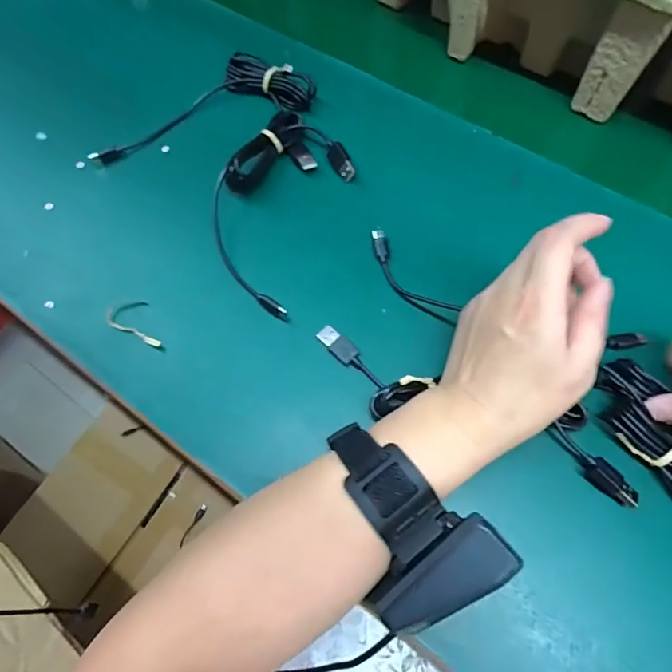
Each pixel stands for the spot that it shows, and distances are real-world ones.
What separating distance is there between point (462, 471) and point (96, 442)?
26.67 inches

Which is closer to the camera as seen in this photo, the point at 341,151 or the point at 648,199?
the point at 341,151

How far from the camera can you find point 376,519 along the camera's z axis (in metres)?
0.223

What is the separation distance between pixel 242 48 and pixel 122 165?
197 millimetres

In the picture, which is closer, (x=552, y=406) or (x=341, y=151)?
(x=552, y=406)

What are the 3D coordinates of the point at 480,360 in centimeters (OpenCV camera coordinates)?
(7.7, 1.3, 24.4)

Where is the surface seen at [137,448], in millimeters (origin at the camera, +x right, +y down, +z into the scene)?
(-336, 190, 775)

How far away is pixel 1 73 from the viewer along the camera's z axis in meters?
0.463

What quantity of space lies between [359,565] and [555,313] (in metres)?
0.160

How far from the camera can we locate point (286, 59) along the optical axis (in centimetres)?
43.8

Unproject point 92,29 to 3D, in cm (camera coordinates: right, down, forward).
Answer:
(-26.9, -33.8, 50.4)

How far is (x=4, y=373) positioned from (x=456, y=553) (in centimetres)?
125.2

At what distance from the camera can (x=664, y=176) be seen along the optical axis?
421 mm

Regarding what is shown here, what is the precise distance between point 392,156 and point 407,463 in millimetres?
250

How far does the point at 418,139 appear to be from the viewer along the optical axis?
37.3 centimetres

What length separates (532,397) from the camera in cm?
22.6

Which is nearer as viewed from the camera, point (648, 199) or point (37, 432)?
point (648, 199)

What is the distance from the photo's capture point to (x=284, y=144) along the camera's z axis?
0.376 metres

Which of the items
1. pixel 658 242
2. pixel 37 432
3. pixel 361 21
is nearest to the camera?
pixel 658 242

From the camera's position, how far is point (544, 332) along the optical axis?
0.225 meters

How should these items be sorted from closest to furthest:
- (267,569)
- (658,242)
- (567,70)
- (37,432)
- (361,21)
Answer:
1. (267,569)
2. (658,242)
3. (567,70)
4. (361,21)
5. (37,432)

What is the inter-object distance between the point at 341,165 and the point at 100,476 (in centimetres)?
64.9

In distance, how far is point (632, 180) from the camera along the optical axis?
17.07 inches
